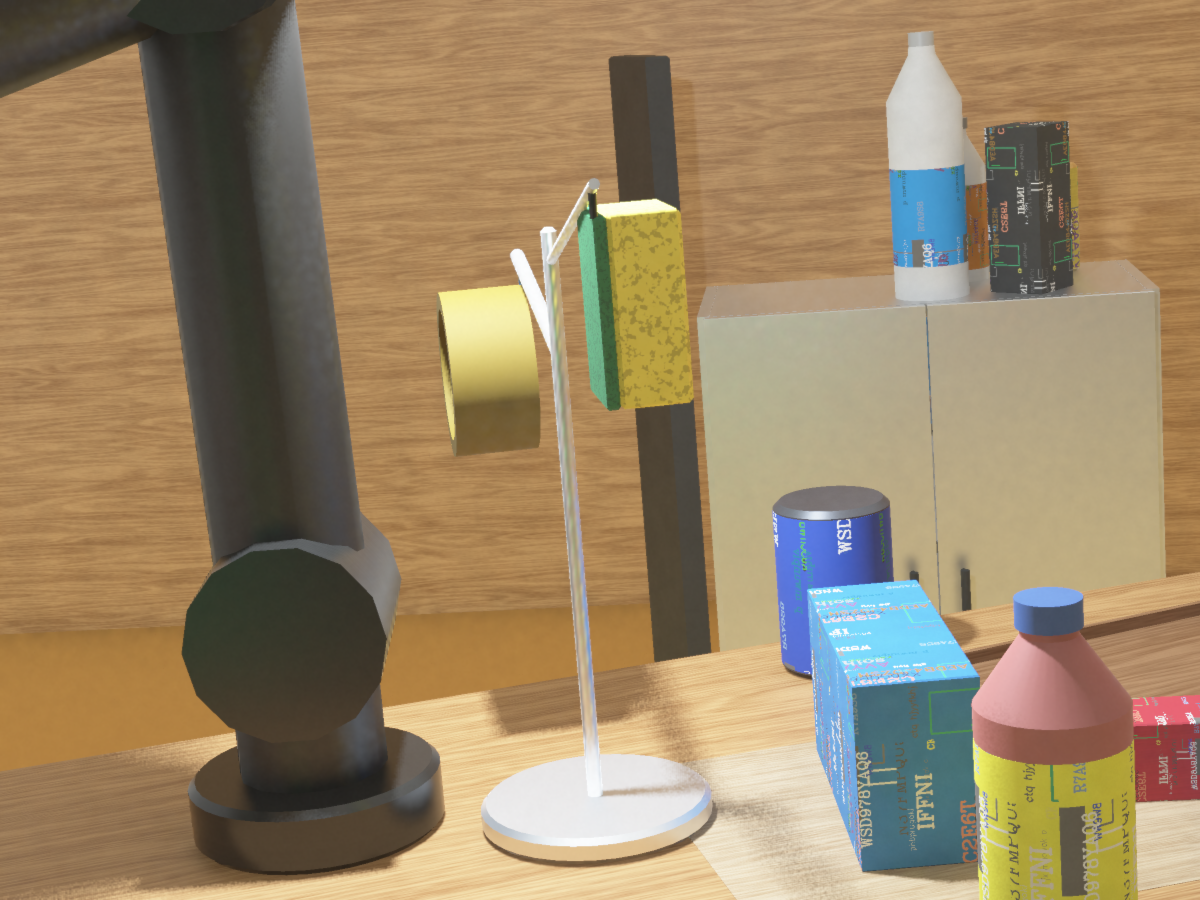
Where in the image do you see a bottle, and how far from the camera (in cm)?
[1054, 763], 89.3 cm

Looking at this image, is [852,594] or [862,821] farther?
[852,594]

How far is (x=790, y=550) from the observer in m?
1.302

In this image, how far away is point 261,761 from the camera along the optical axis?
43.29 inches

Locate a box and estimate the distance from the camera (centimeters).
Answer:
[894,724], 101.2 centimeters

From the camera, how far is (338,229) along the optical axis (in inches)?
150.45

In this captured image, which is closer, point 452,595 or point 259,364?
point 259,364

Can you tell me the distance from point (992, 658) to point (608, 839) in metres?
0.359

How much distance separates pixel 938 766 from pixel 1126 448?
1.513 meters

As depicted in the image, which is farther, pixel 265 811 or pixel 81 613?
pixel 81 613

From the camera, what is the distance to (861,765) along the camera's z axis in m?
1.016

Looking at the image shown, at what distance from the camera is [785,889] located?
1016 mm

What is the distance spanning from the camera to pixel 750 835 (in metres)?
1.083

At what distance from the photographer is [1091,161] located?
3.667 meters

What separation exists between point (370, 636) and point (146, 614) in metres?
3.065

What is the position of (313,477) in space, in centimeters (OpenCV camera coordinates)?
(-14.7, 1.4, 106.9)

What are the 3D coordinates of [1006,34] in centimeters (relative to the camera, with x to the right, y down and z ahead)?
(70.8, -72.3, 363.3)

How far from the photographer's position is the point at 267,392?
1.052m

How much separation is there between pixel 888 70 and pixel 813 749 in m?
2.636
